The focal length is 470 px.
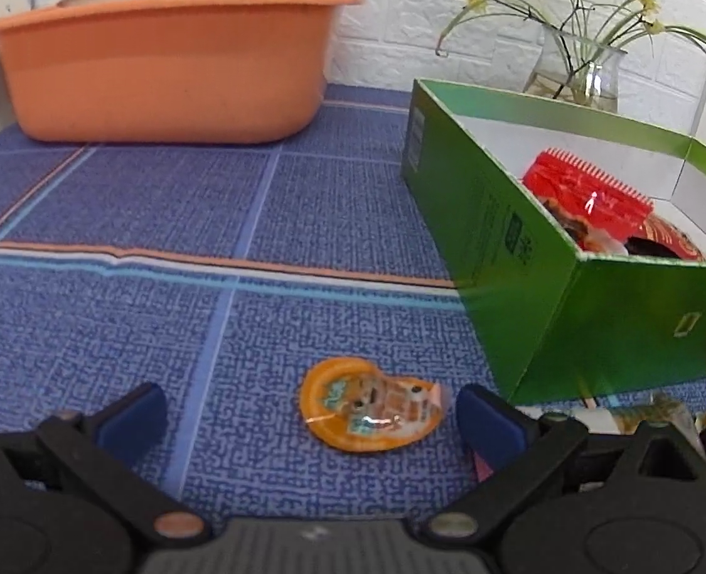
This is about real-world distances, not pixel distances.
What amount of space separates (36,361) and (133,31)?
0.731 ft

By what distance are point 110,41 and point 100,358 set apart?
0.227m

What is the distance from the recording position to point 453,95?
29.1cm

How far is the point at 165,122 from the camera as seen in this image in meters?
0.311

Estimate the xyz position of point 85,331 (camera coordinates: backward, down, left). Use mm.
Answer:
(-172, 19, 111)

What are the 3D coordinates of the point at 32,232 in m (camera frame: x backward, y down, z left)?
(-0.223, -0.031, 0.184)

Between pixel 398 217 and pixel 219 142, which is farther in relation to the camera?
pixel 219 142

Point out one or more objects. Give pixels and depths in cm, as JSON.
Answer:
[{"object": "blue checked tablecloth", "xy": [53, 247], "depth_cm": 21.5}, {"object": "green box", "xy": [618, 322], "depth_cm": 14.5}, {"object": "orange jelly cup", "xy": [370, 412], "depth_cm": 14.4}, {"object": "red packet", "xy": [586, 189], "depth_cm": 18.9}]

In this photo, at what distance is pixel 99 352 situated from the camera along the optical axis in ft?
0.540

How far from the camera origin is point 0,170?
0.286 m

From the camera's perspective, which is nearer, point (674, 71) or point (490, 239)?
point (490, 239)

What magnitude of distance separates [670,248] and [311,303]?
208 mm

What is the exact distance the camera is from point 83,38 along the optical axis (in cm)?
25.1

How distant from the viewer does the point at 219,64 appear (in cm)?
27.8

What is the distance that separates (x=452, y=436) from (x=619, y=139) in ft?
0.989

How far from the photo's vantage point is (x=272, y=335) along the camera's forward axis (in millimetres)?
185

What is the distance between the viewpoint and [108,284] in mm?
197

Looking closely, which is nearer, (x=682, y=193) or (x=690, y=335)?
(x=690, y=335)
